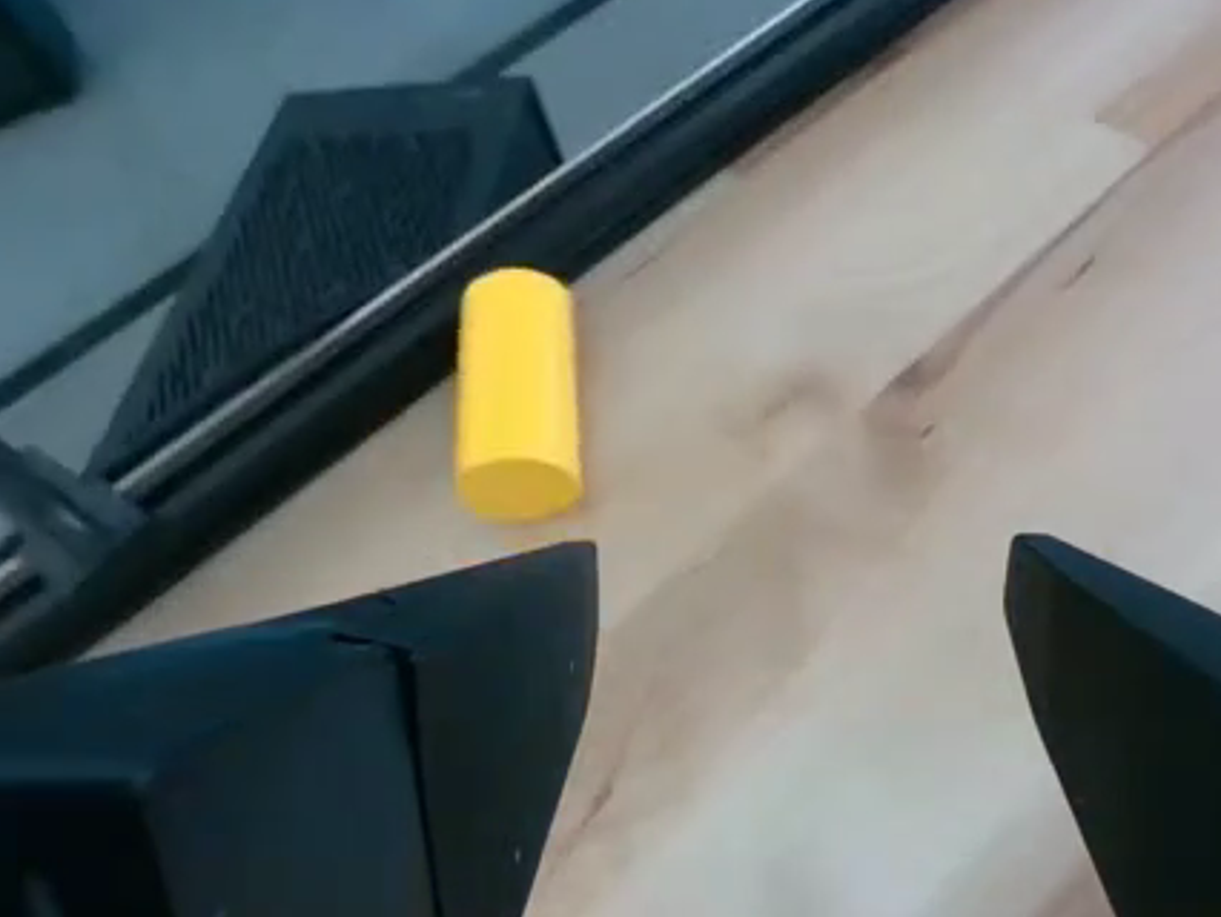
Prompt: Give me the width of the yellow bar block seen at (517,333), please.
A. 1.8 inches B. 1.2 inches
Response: B.

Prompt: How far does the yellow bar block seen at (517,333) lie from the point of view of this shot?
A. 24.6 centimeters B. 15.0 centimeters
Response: A.

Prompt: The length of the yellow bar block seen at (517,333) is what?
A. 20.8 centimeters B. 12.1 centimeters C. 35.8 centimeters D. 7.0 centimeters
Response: D.

